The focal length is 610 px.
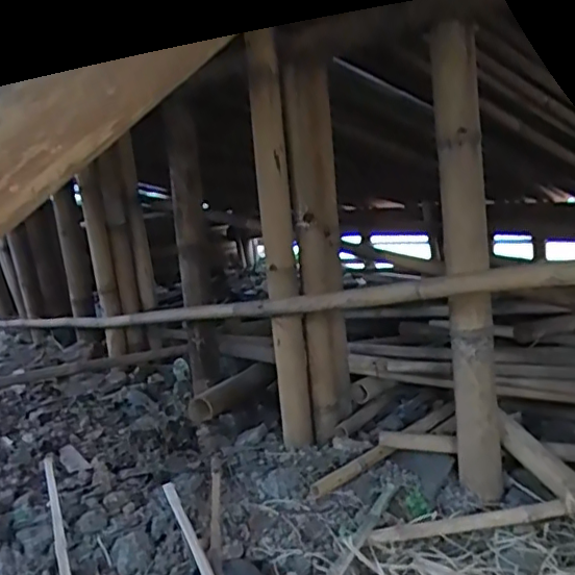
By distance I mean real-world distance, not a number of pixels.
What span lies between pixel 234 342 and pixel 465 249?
3.913 ft

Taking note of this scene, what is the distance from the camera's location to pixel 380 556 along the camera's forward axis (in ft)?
3.938

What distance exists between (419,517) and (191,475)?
22.45 inches

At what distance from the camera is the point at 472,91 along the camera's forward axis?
1.171 m

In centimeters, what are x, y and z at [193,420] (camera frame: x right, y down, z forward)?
(-28.9, 40.7, 186.9)

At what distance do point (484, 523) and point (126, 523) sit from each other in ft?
2.511

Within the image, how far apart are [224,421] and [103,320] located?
0.813 meters

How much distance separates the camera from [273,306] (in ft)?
4.917

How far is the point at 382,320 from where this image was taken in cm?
227.2

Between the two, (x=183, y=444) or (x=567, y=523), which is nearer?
(x=567, y=523)

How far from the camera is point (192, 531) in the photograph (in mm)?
1304

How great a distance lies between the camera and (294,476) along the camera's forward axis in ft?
4.902

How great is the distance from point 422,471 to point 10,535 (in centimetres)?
93.6

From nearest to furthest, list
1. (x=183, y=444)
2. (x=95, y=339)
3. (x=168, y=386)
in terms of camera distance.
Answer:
1. (x=183, y=444)
2. (x=168, y=386)
3. (x=95, y=339)

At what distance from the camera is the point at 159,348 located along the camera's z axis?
2.352 metres

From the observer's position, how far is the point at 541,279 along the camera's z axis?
1025 mm

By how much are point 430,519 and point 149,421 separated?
2.923ft

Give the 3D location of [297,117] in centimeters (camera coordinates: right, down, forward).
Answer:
(2.3, -40.0, 143.5)

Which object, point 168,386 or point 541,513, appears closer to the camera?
point 541,513

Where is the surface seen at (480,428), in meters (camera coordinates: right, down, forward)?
(0.429, 0.313, 1.356)

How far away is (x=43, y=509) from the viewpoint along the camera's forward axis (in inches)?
55.60

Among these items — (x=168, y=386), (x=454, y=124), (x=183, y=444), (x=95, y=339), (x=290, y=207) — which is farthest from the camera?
(x=95, y=339)

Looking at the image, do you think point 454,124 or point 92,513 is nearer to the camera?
point 454,124
